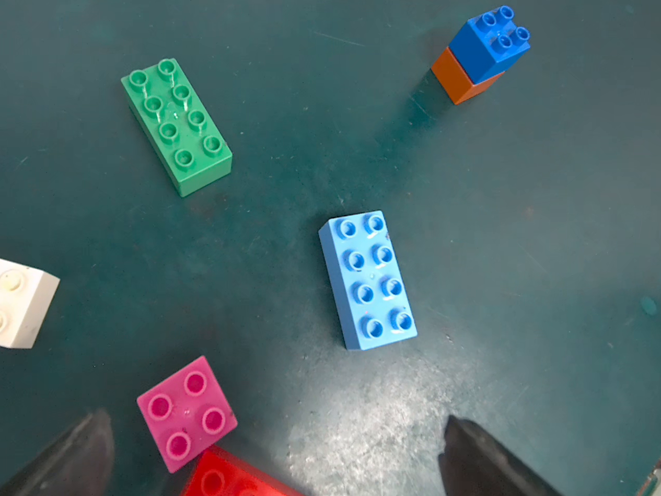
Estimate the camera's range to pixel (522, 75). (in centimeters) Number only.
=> 27.7
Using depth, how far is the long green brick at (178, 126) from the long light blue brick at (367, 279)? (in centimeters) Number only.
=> 11.9
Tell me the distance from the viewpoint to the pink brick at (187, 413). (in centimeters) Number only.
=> 13.9
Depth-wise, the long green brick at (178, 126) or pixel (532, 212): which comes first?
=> long green brick at (178, 126)
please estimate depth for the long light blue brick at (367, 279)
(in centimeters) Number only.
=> 18.0
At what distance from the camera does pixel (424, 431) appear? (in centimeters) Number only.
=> 18.9
